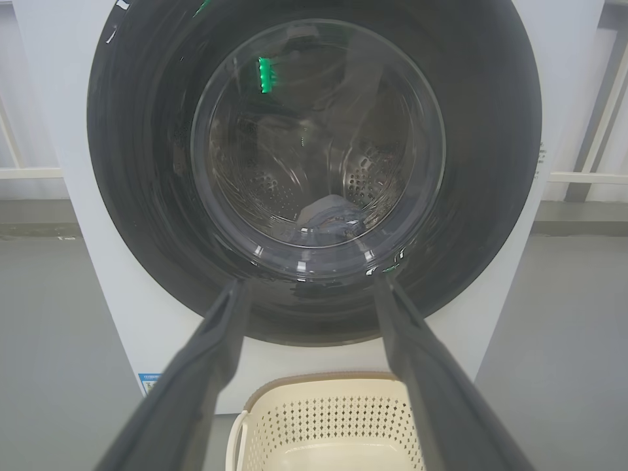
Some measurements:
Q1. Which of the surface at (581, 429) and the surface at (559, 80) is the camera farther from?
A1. the surface at (581, 429)

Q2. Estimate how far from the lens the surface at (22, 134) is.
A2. approx. 106.9 centimeters

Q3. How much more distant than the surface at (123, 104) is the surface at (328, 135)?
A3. approx. 6.4 centimeters

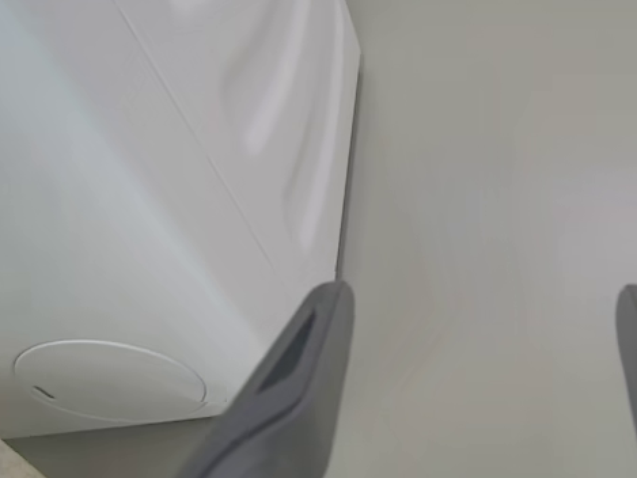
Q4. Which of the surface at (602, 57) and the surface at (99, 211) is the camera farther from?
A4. the surface at (602, 57)

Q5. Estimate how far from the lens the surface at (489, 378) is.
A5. approx. 45.3 centimeters

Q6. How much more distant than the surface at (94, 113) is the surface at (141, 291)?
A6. approx. 8.0 centimeters

